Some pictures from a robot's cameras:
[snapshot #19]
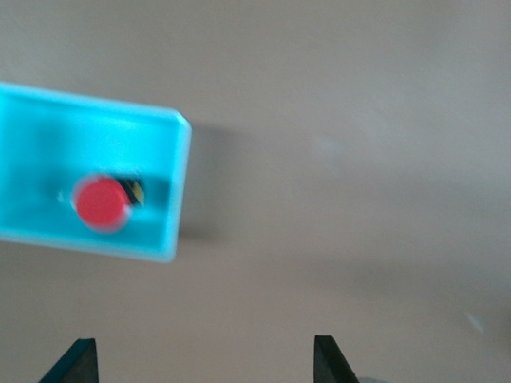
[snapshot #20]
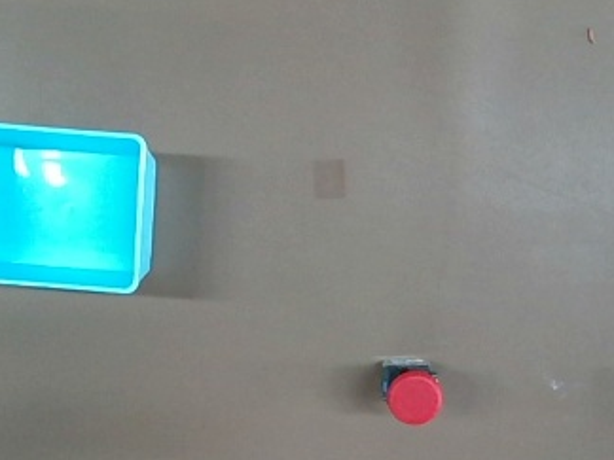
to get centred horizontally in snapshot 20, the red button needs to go left.
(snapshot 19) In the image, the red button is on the left.
